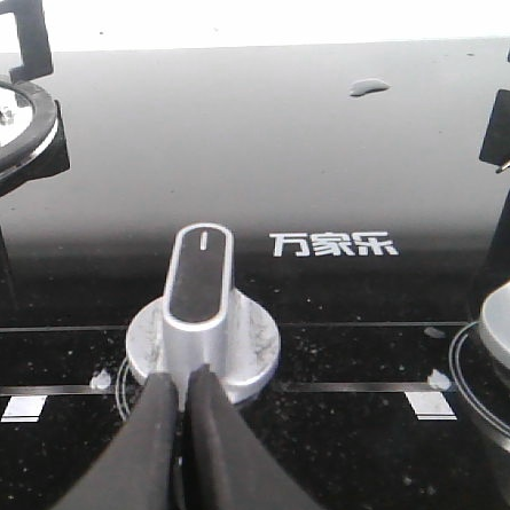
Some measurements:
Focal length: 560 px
(1) In the image seen by the wrist camera, must the arm shift upward or downward to aim at the silver stove knob at pixel column 204, row 307?
Solution: up
(2) how far do the fingers have to go forward to get to the silver stove knob at pixel column 204, row 307
Roughly is fine.
Solution: 0.02 m
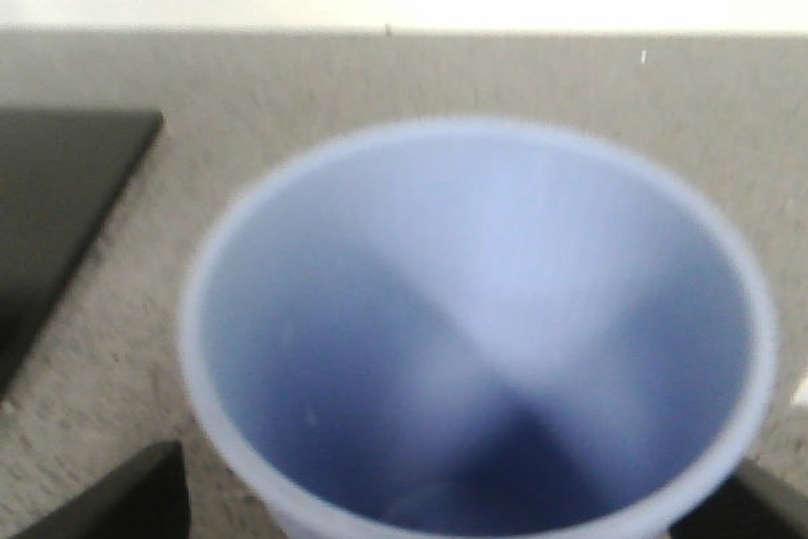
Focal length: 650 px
(3) how far do the fingers have to go forward to get to the pale ribbed cup at pixel column 475, row 388
Roughly is fine.
Solution: 0.04 m
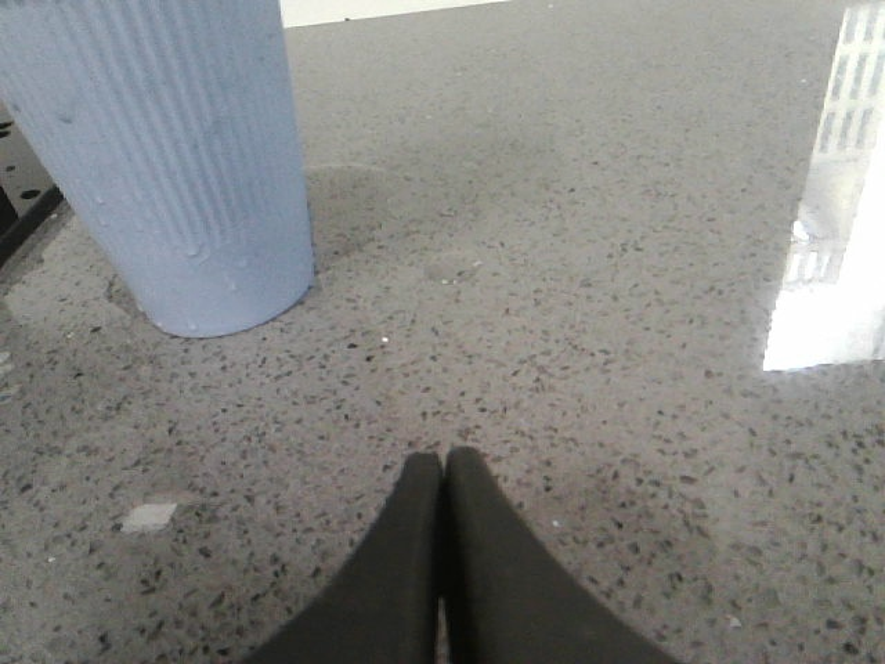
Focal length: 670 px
(4) how far do the fingers have to go forward to get to the pale-blue ribbed cup at pixel column 166, row 152
Roughly is fine.
Solution: 0.07 m
